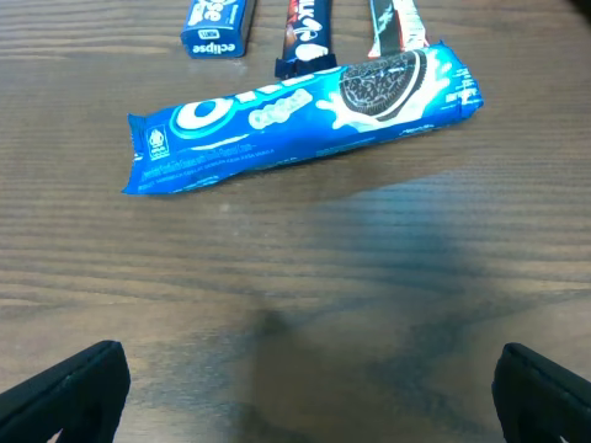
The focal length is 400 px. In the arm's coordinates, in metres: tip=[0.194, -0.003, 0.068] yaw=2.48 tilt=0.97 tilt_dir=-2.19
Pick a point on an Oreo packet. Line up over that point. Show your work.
Oreo packet: pixel (335, 110)
Going straight down, the gripper lands at: (316, 398)
Error right in the image ≈ 0.012 m
Error up in the image ≈ 0.123 m
Image right, in the arm's axes = (cos(yaw), sin(yaw)) = (cos(2.48), sin(2.48)) = (-0.789, 0.614)
Image up, in the arm's axes = (-sin(yaw), cos(yaw)) = (-0.614, -0.789)
Move = error right * image right + error up * image up = 0.012 * (-0.789, 0.614) + 0.123 * (-0.614, -0.789) = (-0.085, -0.090) m
New position = tip + move = (0.194, -0.003) + (-0.085, -0.090) = (0.109, -0.093) m
Distance to move = sqrt((-0.085)^2 + (-0.090)^2) = 0.124 m
Lined up before the move (within 0.02 m)? 0.124 >= 0.02, so no
